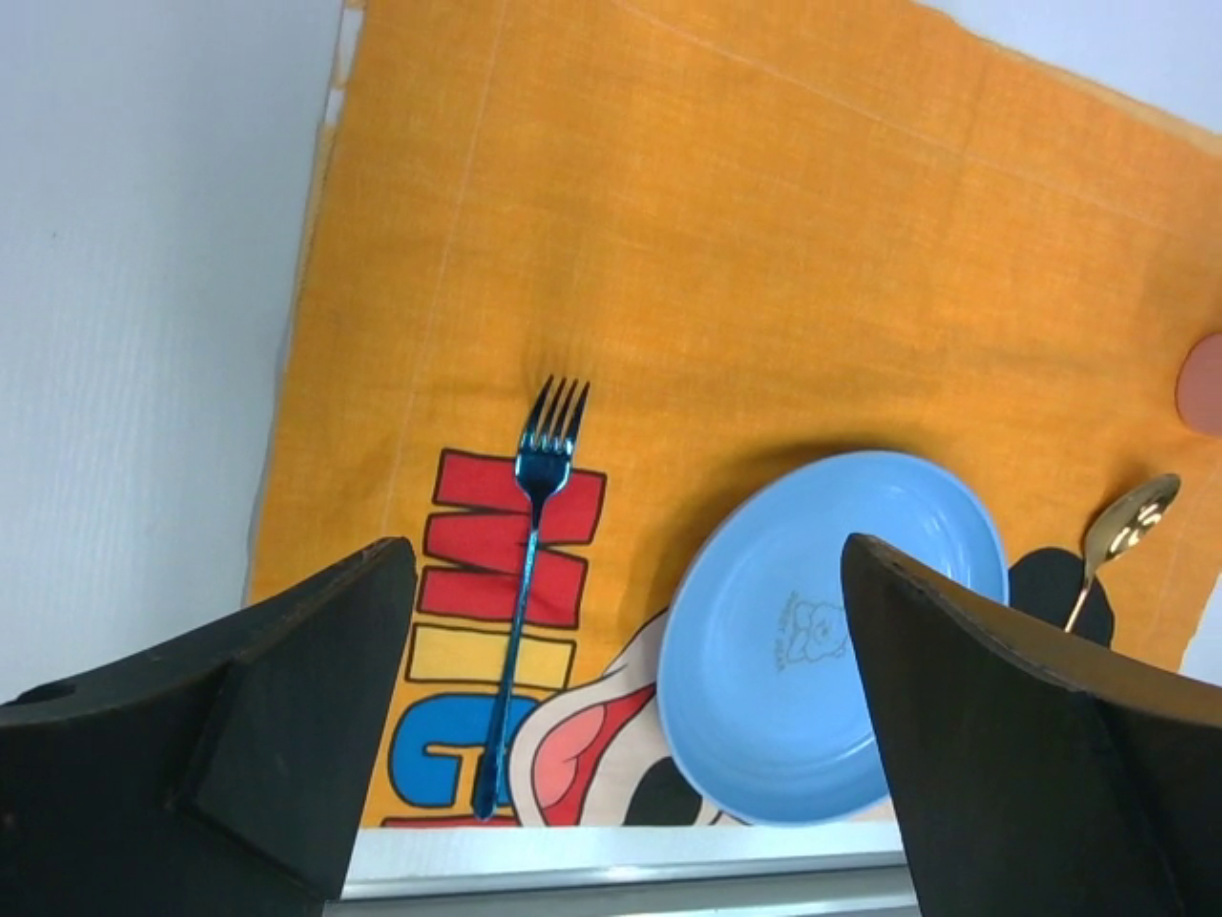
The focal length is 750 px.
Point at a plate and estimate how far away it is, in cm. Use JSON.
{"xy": [831, 631], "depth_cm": 39.1}
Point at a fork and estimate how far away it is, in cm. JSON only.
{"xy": [526, 574], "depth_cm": 32.9}
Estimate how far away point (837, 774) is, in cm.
40.2
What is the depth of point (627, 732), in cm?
36.6
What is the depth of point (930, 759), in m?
0.106
